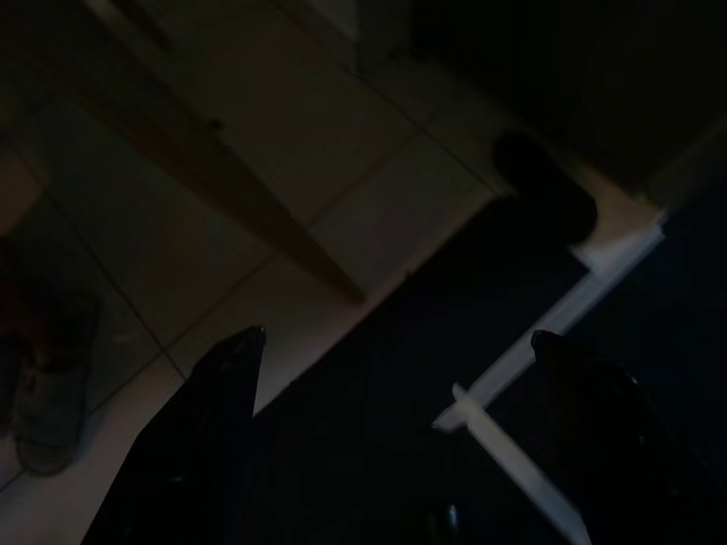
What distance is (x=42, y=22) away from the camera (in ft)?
0.46

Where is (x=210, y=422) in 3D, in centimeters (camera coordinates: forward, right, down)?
(7.4, -2.5, 2.5)

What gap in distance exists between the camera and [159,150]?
0.19m

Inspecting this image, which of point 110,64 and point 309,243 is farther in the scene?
point 309,243

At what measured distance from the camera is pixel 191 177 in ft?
0.68

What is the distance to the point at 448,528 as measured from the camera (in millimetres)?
366

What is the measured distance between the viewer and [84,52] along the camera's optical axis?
0.16 m

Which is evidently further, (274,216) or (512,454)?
(512,454)

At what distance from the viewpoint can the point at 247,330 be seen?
10.4 cm

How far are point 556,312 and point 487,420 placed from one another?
0.12m

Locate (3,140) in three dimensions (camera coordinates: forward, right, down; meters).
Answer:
(0.614, -0.486, -0.173)

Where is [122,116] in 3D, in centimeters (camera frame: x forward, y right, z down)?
(16.9, -9.0, -5.6)

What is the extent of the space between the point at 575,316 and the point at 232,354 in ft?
1.33

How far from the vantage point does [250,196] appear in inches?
9.36

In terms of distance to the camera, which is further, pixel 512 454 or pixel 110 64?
pixel 512 454

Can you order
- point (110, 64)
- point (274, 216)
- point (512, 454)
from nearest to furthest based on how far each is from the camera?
1. point (110, 64)
2. point (274, 216)
3. point (512, 454)

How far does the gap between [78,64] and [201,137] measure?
6.2cm

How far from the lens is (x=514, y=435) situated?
38.9 centimetres

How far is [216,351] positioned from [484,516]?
0.35m

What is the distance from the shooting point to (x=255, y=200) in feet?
0.79

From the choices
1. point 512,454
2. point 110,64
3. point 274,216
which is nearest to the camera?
point 110,64

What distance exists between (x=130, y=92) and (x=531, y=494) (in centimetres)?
38.8

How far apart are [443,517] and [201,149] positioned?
12.96 inches
